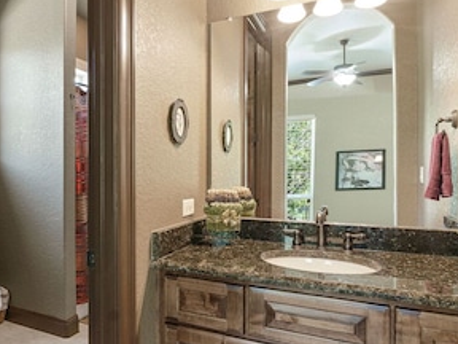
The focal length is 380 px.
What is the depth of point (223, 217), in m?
1.743
